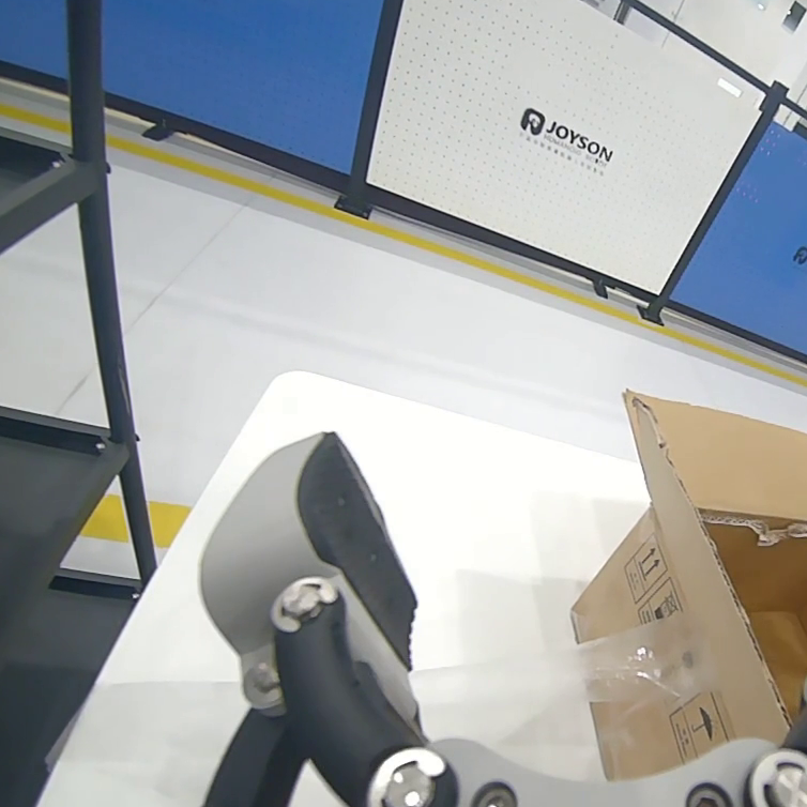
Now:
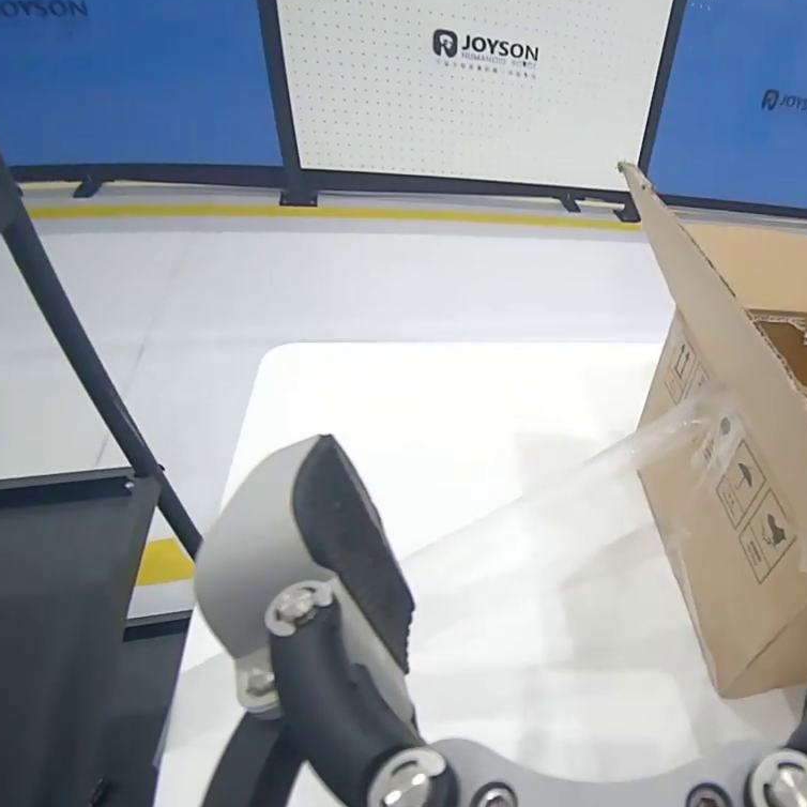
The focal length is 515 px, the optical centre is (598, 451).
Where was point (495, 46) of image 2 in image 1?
[575, 138]
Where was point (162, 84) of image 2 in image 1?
[265, 69]
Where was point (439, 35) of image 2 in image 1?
[529, 113]
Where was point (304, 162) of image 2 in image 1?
[370, 178]
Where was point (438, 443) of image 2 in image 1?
[412, 504]
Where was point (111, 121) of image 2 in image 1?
[205, 84]
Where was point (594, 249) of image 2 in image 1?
[612, 338]
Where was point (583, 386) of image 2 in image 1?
[560, 486]
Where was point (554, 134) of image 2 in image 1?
[604, 226]
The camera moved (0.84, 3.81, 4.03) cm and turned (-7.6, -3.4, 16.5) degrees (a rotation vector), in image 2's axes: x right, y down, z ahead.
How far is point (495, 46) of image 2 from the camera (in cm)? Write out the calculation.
In image 1: (575, 138)
Lens distortion: too large to triangulate
Depth ≈ 186.3 cm
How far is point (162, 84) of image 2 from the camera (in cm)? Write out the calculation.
In image 1: (265, 69)
Lens distortion: too large to triangulate
Depth ≈ 165.2 cm
